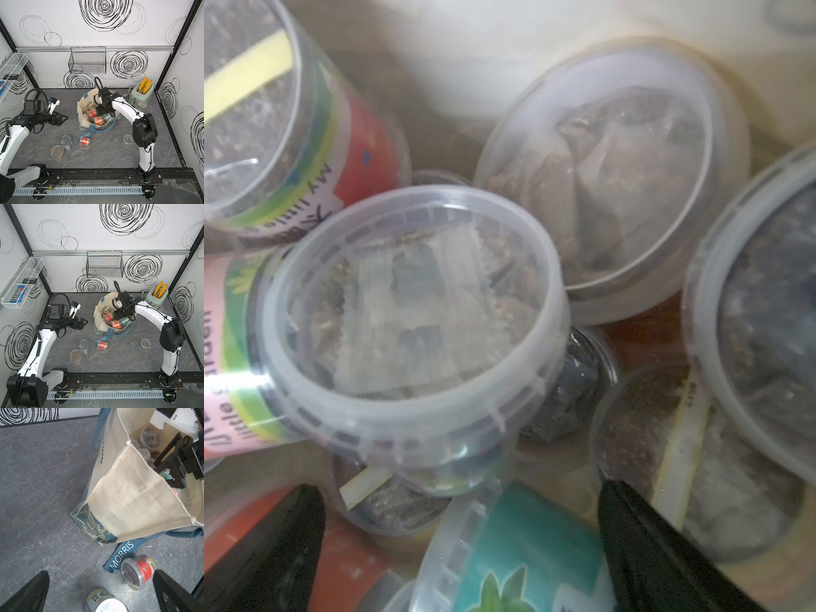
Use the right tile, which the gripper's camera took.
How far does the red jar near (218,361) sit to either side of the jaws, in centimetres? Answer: Left: 5.7 centimetres
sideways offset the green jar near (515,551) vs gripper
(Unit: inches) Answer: Right: 0.6 inches
